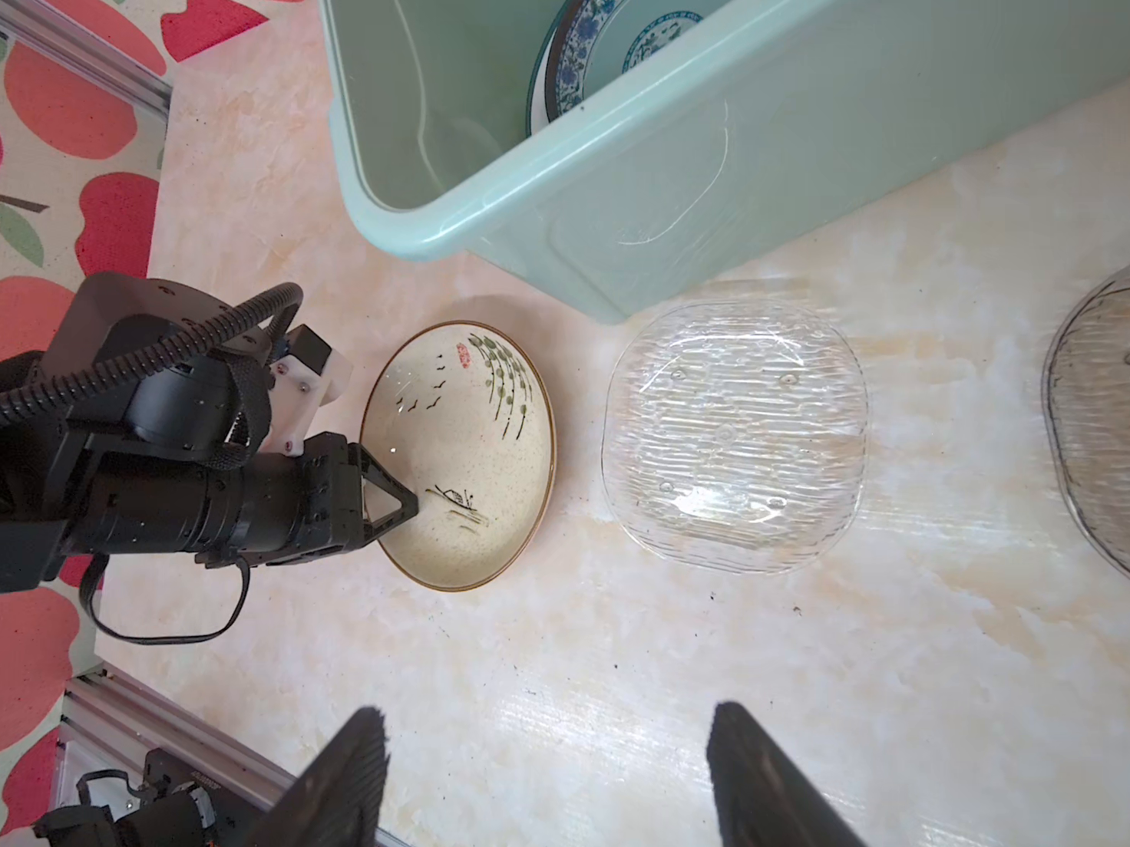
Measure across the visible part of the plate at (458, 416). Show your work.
Actual span ≈ 17.4 cm
Edges: (435, 326), (486, 581)
Span in pixels = √((486 − 435)² + (581 − 326)²) = 260 px
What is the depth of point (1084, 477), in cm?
23.4
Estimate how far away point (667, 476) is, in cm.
32.3
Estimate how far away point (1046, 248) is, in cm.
24.7
